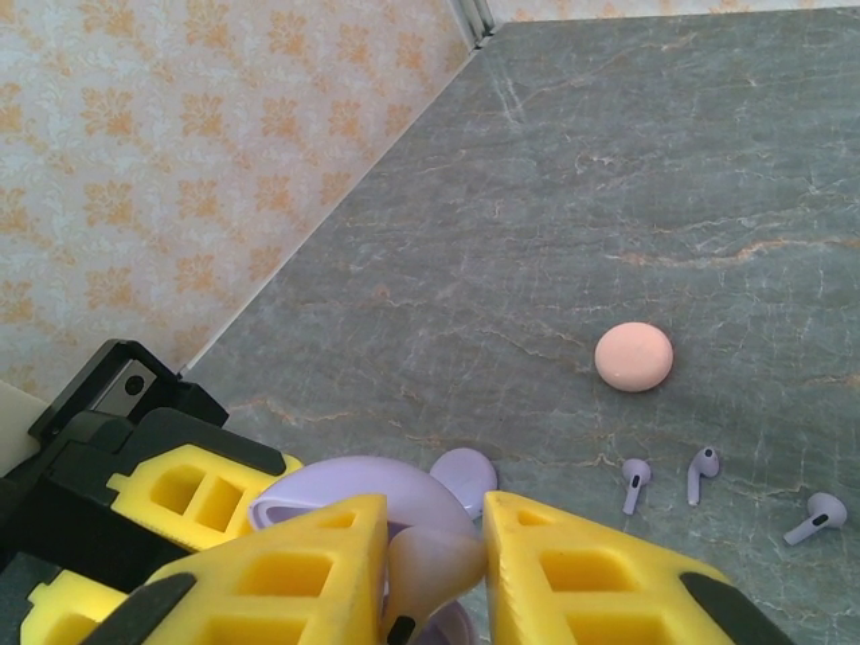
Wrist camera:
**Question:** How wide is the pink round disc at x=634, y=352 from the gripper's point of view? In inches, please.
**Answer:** 1.9 inches.

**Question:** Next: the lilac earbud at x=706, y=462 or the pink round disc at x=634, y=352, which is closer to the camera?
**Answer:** The lilac earbud.

